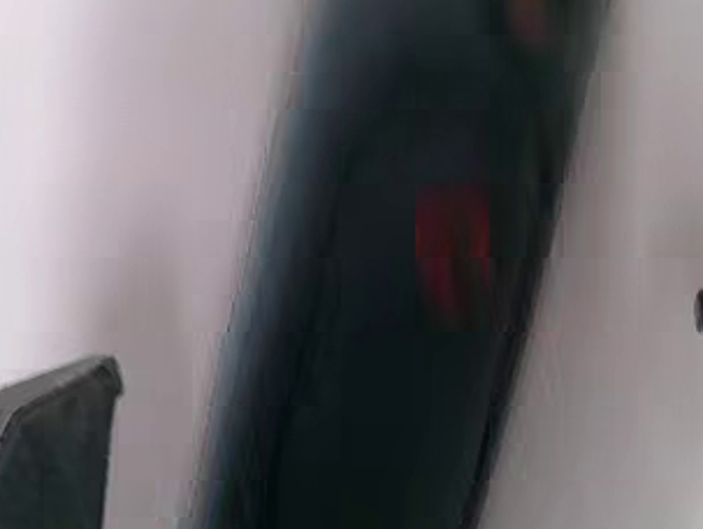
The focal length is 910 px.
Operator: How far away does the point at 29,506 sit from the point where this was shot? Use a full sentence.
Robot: The depth of the point at 29,506 is 7.7 cm.
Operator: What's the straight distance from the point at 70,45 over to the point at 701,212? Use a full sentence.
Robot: The vector from the point at 70,45 to the point at 701,212 has a length of 9.5 cm.
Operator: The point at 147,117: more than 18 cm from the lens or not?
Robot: no
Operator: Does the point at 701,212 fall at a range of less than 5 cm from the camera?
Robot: no
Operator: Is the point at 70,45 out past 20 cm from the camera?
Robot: no
